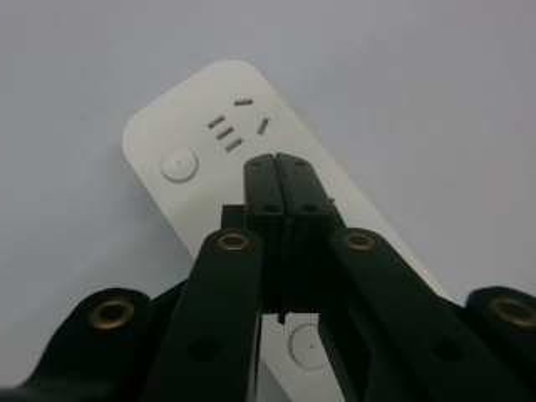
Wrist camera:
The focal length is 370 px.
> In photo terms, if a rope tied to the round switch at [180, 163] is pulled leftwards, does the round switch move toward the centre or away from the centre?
away from the centre
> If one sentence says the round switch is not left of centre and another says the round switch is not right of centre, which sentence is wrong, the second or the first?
the first
